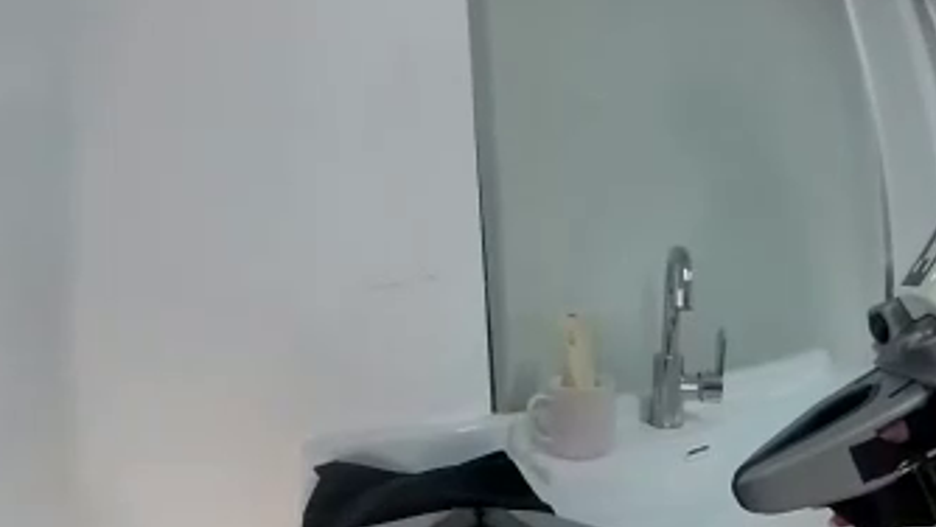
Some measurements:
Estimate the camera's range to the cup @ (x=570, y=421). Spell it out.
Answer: fifty centimetres
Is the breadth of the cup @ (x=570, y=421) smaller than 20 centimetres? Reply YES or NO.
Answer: YES
